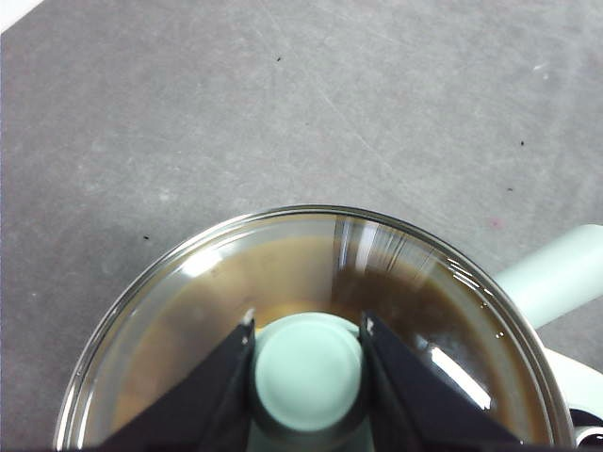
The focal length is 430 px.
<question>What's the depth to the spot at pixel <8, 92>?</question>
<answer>416 mm</answer>
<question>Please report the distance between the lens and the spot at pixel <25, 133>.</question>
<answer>389 mm</answer>
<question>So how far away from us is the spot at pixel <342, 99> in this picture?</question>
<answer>406 mm</answer>
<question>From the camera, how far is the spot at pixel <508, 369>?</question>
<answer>144 mm</answer>
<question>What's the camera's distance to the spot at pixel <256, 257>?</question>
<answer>169 mm</answer>
